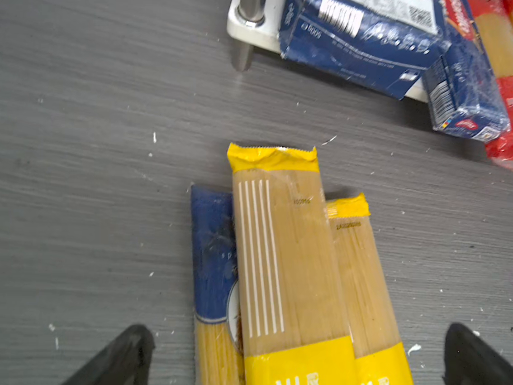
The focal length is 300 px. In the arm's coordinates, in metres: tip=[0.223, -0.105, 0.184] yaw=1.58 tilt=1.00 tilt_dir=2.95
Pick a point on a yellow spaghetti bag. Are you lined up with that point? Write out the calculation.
Yellow spaghetti bag: pixel (301, 382)
Where the gripper would land if lowered straight down: (230, 349)
Error right in the image ≈ 0.048 m
Error up in the image ≈ -0.019 m
Image right, in the arm's axes = (cos(yaw), sin(yaw)) = (cos(1.58), sin(1.58)) = (-0.009, 1.000)
Image up, in the arm's axes = (-sin(yaw), cos(yaw)) = (-1.000, -0.009)
Move = error right · image right + error up · image up = 0.048 · (-0.009, 1.000) + (-0.019) · (-1.000, -0.009) = (0.019, 0.048) m
Goal = tip + move = (0.223, -0.105) + (0.019, 0.048) = (0.242, -0.057) m
Distance to move = √(0.019² + 0.048²) = 0.052 m
Lined up (within 0.02 m)? 0.052 ≥ 0.02, so no
